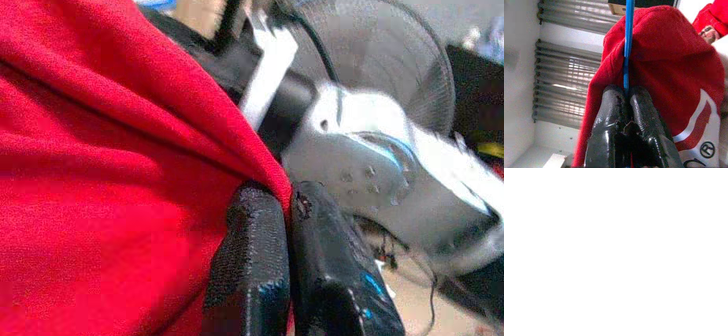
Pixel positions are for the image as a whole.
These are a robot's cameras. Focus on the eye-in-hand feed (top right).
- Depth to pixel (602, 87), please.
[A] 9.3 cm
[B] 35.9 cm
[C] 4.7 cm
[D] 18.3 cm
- [A] 9.3 cm
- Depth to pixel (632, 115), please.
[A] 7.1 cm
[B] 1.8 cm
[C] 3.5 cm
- [A] 7.1 cm
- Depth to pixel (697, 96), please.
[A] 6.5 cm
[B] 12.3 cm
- [B] 12.3 cm
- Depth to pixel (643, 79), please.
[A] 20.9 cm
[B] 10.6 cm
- [B] 10.6 cm
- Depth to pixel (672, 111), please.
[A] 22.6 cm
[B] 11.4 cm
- [B] 11.4 cm
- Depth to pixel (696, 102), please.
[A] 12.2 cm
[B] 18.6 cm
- [A] 12.2 cm
